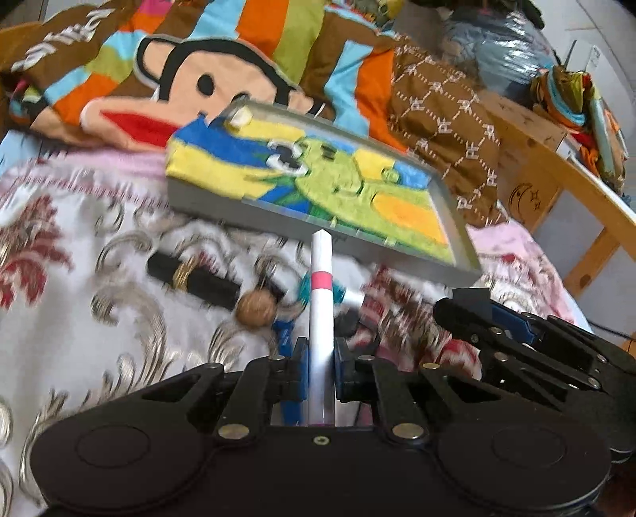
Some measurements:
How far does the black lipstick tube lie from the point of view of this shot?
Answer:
approx. 213mm
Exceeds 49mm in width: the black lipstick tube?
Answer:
nope
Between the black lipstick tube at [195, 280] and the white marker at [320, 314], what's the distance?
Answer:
approx. 115mm
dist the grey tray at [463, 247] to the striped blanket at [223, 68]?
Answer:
approx. 466mm
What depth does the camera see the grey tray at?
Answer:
approx. 362mm
